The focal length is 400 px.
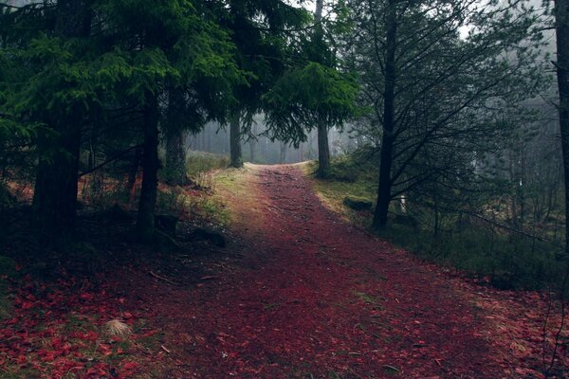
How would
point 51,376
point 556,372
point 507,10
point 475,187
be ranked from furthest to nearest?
point 475,187
point 507,10
point 556,372
point 51,376

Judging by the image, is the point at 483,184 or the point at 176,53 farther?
the point at 483,184

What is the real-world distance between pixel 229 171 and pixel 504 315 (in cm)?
1528

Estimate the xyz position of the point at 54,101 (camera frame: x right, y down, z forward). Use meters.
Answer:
(-3.29, -1.25, 5.68)

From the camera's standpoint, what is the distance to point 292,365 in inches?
210

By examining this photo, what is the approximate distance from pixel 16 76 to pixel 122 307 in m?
3.76

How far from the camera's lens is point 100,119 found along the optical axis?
7621 mm

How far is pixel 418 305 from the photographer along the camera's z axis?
7594 mm

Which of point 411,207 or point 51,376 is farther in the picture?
point 411,207

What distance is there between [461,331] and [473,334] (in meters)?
0.20

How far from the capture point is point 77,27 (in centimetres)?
728

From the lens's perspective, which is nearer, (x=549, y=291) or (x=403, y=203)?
(x=549, y=291)

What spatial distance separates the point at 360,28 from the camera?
12.1 m

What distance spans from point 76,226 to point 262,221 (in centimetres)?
643

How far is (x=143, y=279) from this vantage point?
283 inches

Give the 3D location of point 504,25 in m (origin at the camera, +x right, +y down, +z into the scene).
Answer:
(5.73, -4.28, 10.34)

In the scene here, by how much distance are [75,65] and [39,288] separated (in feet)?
10.8

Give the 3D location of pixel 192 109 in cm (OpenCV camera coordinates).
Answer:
(-209, -181, 900)

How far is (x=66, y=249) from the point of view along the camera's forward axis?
7.01 meters

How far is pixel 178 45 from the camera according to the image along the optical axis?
6.64m

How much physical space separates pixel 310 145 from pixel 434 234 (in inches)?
1780

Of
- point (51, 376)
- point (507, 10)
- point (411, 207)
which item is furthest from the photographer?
point (411, 207)

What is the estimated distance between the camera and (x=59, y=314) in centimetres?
539
